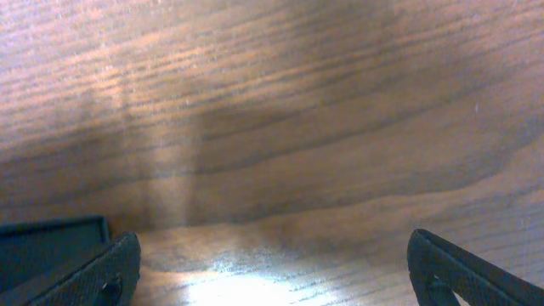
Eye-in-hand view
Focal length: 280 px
1. I'd like the distance from the camera to the point at [424, 198].
A: 7.5 centimetres
B: 20.7 centimetres
C: 12.5 centimetres
D: 4.6 centimetres
C
2. What's the z-distance of the point at [467, 212] from the camera?
A: 7.2 centimetres
B: 4.2 centimetres
C: 12.2 centimetres
C
3. How far into the scene is the point at [248, 166], counting from the camera?
A: 8.9 centimetres
B: 13.5 centimetres
B
4. How far back from the lens is the point at [339, 73]?
A: 54.9 centimetres
B: 27.4 centimetres
C: 13.6 centimetres
D: 110.1 centimetres
C
